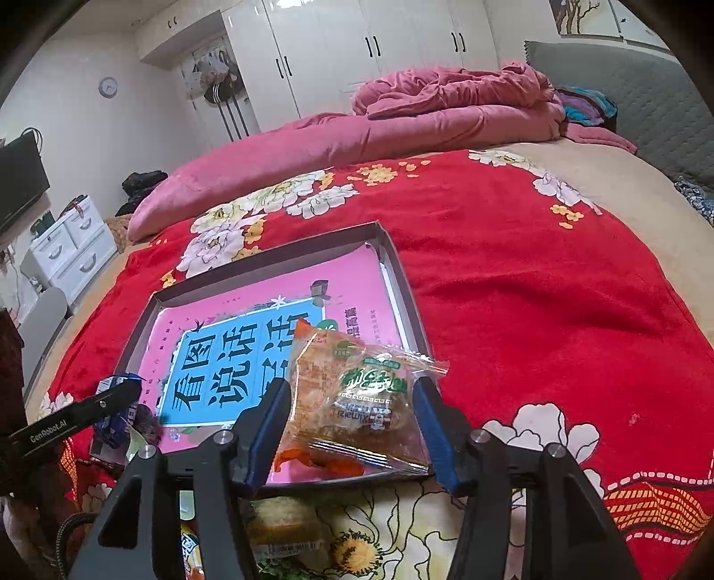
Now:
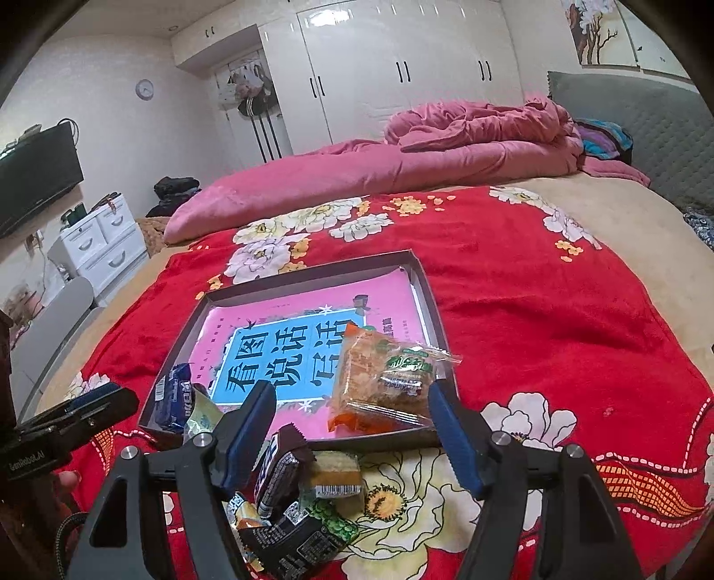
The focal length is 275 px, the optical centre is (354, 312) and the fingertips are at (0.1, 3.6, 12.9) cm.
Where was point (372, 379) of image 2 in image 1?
[324, 402]
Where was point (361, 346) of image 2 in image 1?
[312, 352]
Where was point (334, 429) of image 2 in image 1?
[281, 468]
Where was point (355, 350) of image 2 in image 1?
[305, 358]
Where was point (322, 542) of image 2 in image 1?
out of view
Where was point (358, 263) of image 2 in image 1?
[316, 242]
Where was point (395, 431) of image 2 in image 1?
[359, 475]
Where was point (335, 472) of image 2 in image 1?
[285, 526]
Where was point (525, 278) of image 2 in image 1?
[523, 249]
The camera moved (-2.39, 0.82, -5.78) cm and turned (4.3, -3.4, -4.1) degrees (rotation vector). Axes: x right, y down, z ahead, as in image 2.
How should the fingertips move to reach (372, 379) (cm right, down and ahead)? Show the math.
In image 1: (324, 402)
Lens distortion: small
With the camera's turn undone = (324, 402) rotated by (-4.3, 3.4, 4.1) degrees = (333, 423)
Disparity in y = 423 − 379 = 44 px
Pixels from centre = 423 − 312 = 111 px
Depth = (focal length × move down − pixels from centre × move ahead) ÷ disparity = (275 × 0.82 − 111 × (-5.78)) ÷ 44 = (225.5 − (-641.58)) ÷ 44 = 867.08 ÷ 44 = 19.7 cm
Right of the camera = (x − centre x) × depth ÷ focal length = (372 − 354) × 19.7 ÷ 275 = 1.3 cm
Down from the camera = (y − centre y) × depth ÷ focal length = (379 − 312) × 19.7 ÷ 275 = 4.8 cm
From the fingertips = (right, down, depth) − fingertips = (1.3, 4.8, 19.7) − (0.1, 3.6, 12.9) = (1.2, 1.2, 6.8) cm
Between the fingers? no
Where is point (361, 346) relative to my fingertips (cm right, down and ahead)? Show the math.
In image 1: (312, 352)
Lens distortion: small
With the camera's turn undone = (312, 352) rotated by (-4.3, 3.4, 4.1) degrees = (325, 370)
Disparity in x = 325 − 361 = -36 px
Pixels from centre = 325 − 354 = -29 px
Depth = (focal length × move right − pixels from centre × move ahead) ÷ disparity = (275 × (-2.39) − (-29) × (-5.78)) ÷ (-36) = (-657.25 − 167.62) ÷ (-36) = -824.87 ÷ (-36) = 22.9 cm
Right of the camera = (x − centre x) × depth ÷ focal length = (361 − 354) × 22.9 ÷ 275 = 0.6 cm
Down from the camera = (y − centre y) × depth ÷ focal length = (346 − 312) × 22.9 ÷ 275 = 2.8 cm
From the fingertips = (right, down, depth) − fingertips = (0.6, 2.8, 22.9) − (0.1, 3.6, 12.9) = (0.5, -0.8, 10.0) cm
Between the fingers? no
